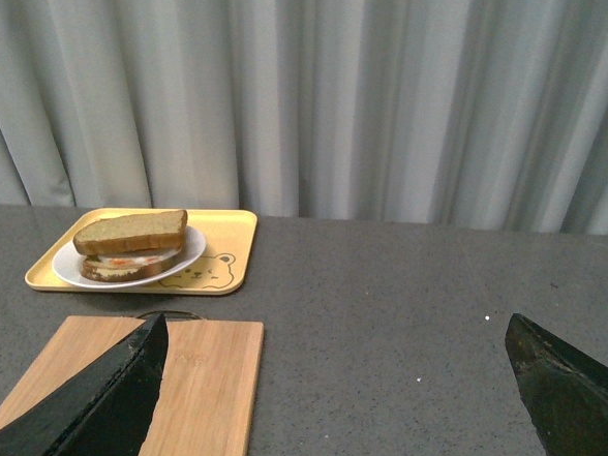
1. Between point (166, 55) and point (128, 233), how far is it? Answer in cm. Number only.
28.0
2. Give me the range from the camera to point (388, 16). Answer in cm. Number only.
61.5
3. Tell me the distance between the camera and point (256, 273). Answer in cm. Number only.
60.4
4. distance from camera to point (266, 196)? Answer in cm. Number only.
76.3
5. Which of point (390, 55) or point (128, 233) is the shorter distance from the camera?
point (128, 233)
